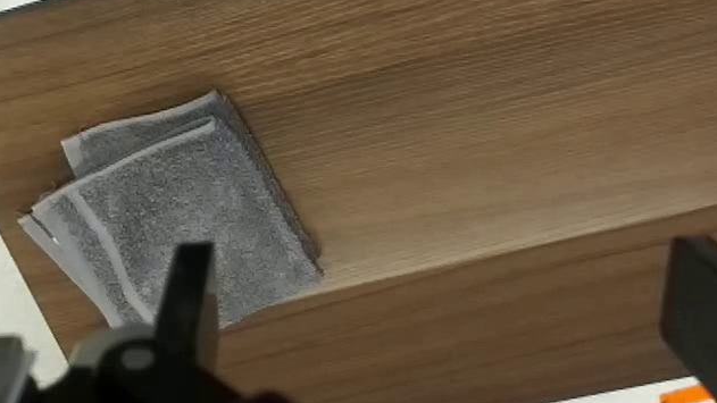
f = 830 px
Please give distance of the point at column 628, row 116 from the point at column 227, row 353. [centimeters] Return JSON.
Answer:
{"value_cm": 37.3}
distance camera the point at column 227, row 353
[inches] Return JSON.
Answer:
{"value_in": 27.9}
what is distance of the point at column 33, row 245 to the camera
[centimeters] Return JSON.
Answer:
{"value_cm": 64.8}
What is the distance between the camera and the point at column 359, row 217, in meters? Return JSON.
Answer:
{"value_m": 0.642}
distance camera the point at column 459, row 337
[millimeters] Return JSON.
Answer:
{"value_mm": 707}
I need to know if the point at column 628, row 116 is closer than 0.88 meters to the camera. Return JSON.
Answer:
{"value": true}
